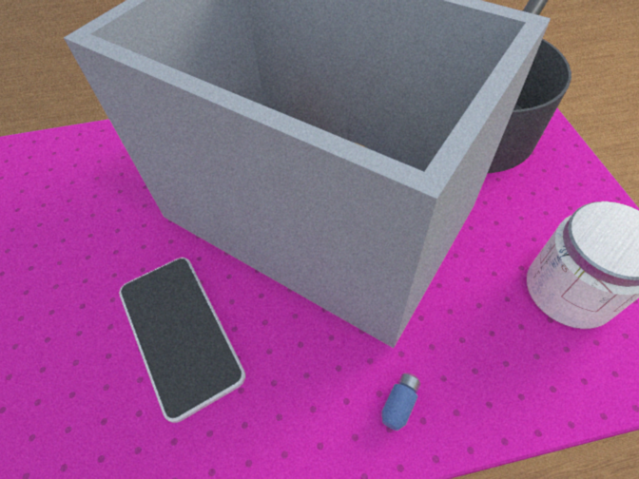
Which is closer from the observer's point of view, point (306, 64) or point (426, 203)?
point (426, 203)

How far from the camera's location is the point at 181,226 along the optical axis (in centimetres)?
49.4

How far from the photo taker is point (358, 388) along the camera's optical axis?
384 mm

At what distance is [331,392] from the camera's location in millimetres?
383

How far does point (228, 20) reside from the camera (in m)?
0.44

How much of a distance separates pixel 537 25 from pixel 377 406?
12.87 inches

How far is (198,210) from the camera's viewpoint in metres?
0.43

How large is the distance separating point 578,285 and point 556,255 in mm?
30

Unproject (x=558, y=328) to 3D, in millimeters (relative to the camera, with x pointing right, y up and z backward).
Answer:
(229, -85, -407)

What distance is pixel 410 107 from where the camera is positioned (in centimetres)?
42.6

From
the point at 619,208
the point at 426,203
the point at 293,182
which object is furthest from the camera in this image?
the point at 619,208

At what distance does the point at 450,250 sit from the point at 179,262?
0.29 m

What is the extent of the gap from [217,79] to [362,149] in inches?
11.03

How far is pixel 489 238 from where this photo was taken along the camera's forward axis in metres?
0.47

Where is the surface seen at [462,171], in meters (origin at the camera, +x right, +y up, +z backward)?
(0.088, 0.042, -0.263)

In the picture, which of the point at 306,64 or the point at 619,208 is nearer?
the point at 619,208

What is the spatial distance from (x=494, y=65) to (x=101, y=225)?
1.451ft

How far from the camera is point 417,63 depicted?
38.5 centimetres

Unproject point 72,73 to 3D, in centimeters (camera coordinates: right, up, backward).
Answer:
(-123.0, 82.7, -215.3)

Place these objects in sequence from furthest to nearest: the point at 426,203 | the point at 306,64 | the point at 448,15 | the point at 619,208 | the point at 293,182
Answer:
the point at 306,64 → the point at 619,208 → the point at 448,15 → the point at 293,182 → the point at 426,203

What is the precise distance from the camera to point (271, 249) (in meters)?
0.39

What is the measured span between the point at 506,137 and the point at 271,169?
0.31 m
